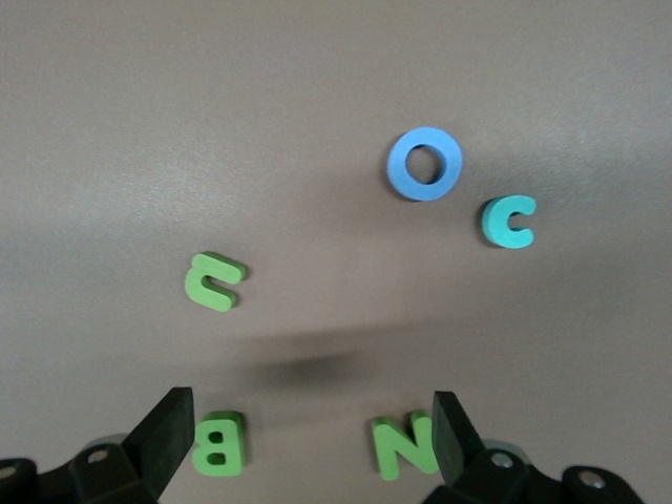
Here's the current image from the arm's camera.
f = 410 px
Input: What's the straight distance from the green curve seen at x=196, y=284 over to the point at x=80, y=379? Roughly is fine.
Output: 82 millimetres
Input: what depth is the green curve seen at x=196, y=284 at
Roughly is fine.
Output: 191 millimetres
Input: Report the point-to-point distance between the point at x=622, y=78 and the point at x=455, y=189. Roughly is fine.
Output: 92 millimetres
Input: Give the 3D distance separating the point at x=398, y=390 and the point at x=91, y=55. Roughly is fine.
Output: 215 millimetres
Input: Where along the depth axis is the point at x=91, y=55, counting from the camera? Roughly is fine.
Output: 183 millimetres
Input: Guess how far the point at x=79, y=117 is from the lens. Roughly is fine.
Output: 186 millimetres
